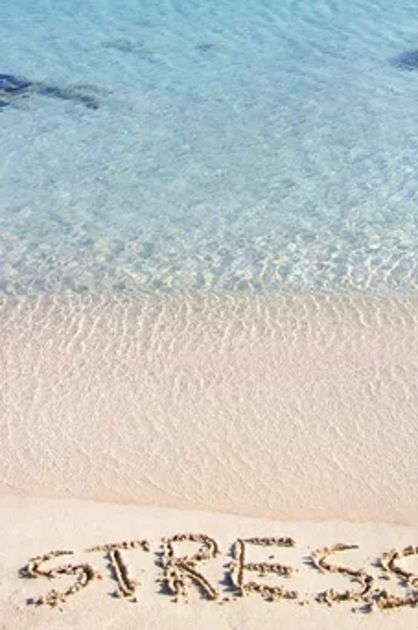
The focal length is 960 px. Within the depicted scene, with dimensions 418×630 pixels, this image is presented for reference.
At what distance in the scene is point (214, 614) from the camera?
12.8 feet

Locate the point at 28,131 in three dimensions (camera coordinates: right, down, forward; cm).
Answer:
(-183, -186, 974)

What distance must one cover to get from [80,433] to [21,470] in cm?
41

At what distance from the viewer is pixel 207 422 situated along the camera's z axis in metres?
5.26

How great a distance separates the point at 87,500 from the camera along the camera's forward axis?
4693 mm

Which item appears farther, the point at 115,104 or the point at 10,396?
the point at 115,104

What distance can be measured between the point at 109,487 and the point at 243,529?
76cm

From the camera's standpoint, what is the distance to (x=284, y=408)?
17.6 feet

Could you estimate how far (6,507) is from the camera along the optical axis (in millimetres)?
4640

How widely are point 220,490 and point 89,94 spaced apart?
22.9 feet

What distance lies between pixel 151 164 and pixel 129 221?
126 centimetres

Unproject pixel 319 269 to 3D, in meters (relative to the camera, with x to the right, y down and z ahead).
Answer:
(0.79, -0.32, 6.85)

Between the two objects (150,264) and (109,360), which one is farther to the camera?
(150,264)

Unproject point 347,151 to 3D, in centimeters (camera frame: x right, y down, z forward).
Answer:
(130, -154, 893)

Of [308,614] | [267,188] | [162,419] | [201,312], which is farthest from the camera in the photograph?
[267,188]

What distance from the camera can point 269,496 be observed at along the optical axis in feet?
15.3

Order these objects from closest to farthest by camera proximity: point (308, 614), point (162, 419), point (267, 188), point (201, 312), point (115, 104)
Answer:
point (308, 614), point (162, 419), point (201, 312), point (267, 188), point (115, 104)

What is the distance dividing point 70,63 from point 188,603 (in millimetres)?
9128

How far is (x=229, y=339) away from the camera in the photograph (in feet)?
19.8

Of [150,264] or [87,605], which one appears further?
[150,264]

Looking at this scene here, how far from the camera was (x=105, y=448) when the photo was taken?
16.7 feet

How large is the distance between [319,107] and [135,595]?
7.07m

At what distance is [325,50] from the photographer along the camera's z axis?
1210cm
